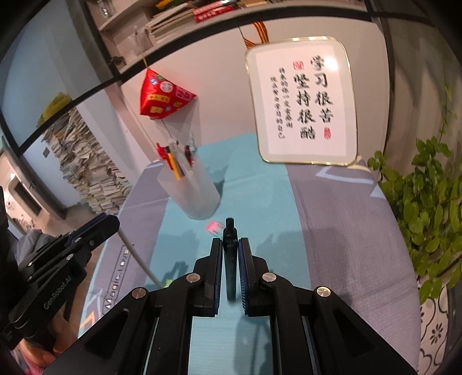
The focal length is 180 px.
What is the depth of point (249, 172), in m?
0.346
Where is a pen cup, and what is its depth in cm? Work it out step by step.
Pixel: (195, 193)
Endpoints: (172, 199), (210, 178)
Span in pixels = √((210 − 172)² + (199 − 178)²) = 43 px
True span ≈ 6.9 cm
Depth = focal length × true span / span in pixels = 180 × 6.9 / 43 = 28.9 cm
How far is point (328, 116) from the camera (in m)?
0.249
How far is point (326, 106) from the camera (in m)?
0.243
